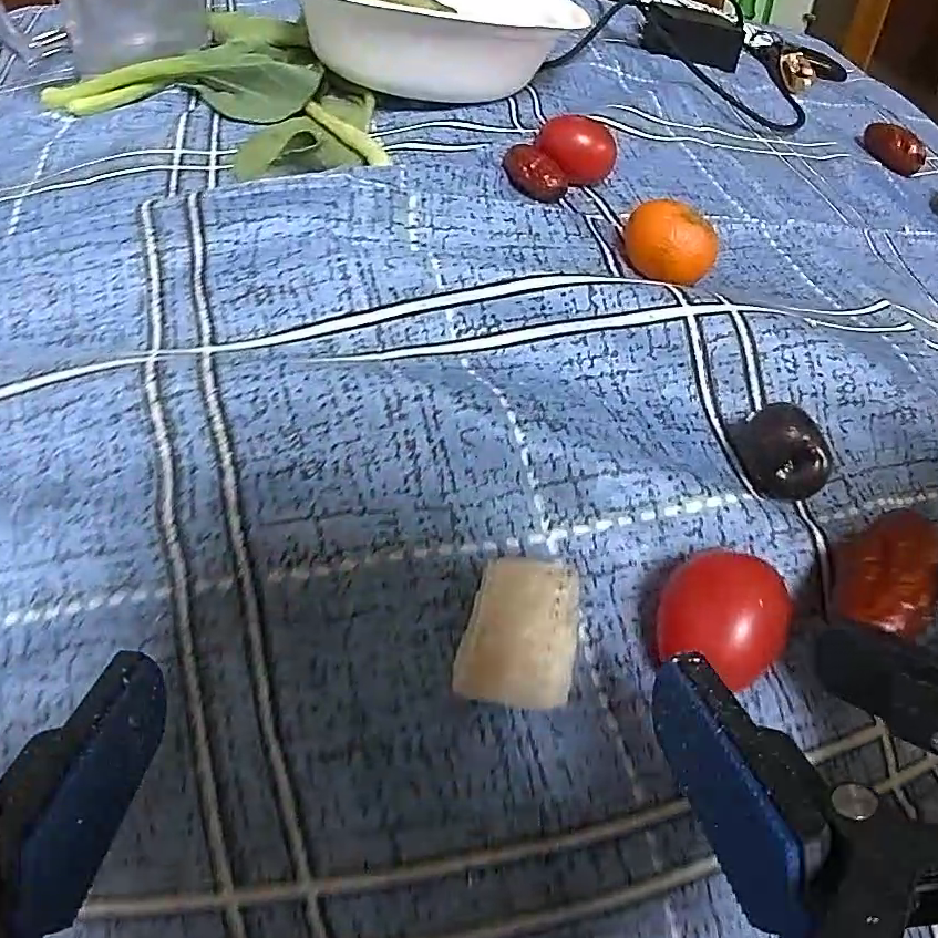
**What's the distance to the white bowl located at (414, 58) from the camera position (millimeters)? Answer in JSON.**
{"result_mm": 253}

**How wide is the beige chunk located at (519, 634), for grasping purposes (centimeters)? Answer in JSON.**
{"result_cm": 2}

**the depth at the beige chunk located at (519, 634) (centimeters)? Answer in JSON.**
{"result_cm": 12}

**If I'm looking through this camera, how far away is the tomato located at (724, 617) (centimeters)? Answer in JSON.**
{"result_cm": 12}

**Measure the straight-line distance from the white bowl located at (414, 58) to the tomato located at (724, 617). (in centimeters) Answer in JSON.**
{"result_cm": 25}

